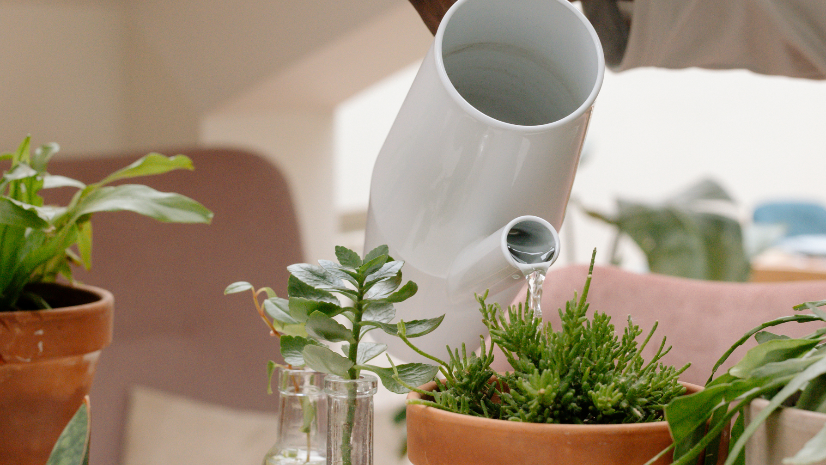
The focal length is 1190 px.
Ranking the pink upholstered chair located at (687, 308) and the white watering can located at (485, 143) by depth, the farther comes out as the pink upholstered chair.
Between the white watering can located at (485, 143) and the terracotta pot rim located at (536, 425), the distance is 186 millimetres.
